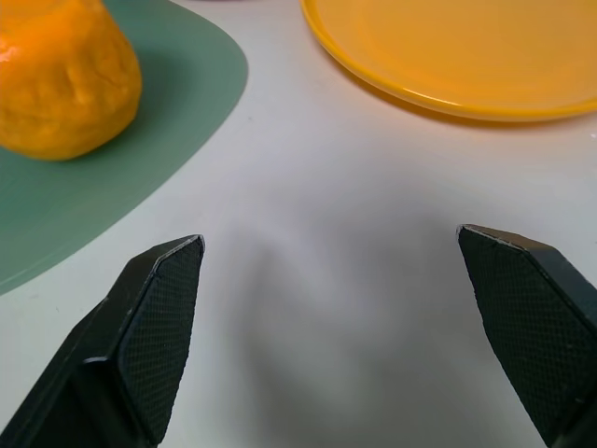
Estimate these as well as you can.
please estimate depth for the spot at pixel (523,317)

72 millimeters from the camera.

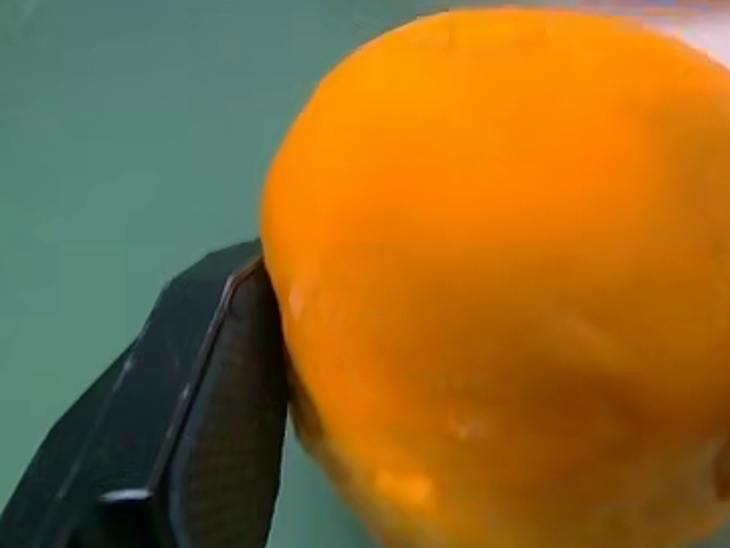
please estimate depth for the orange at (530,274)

68 millimeters from the camera.

